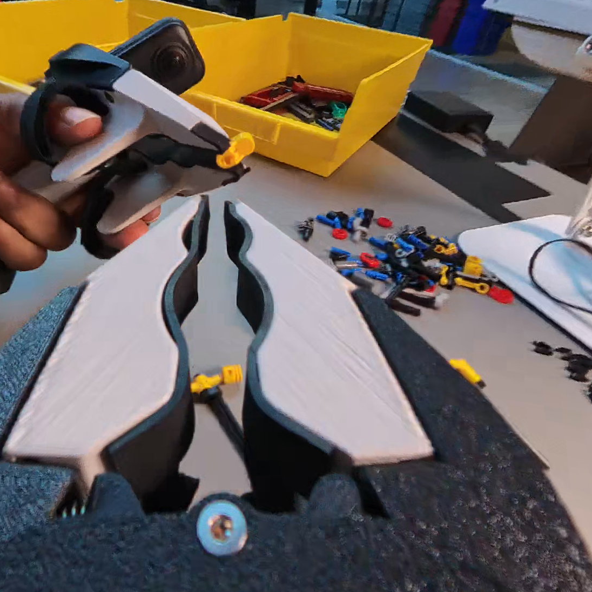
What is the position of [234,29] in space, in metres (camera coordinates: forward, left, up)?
(0.504, 0.078, 0.336)

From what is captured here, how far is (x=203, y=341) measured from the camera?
259 millimetres

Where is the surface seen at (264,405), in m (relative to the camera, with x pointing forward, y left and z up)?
(0.074, 0.006, -0.017)

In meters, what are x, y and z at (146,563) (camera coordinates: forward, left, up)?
(0.050, 0.017, -0.029)

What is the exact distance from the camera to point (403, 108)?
0.675 metres

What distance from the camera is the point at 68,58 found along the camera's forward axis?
17.6 cm

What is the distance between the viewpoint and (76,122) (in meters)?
0.165

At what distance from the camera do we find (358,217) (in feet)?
1.284

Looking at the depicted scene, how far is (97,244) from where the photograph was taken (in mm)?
204

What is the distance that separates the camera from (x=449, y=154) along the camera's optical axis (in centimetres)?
55.8

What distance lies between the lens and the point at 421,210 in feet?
1.429

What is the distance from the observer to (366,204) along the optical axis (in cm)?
42.5
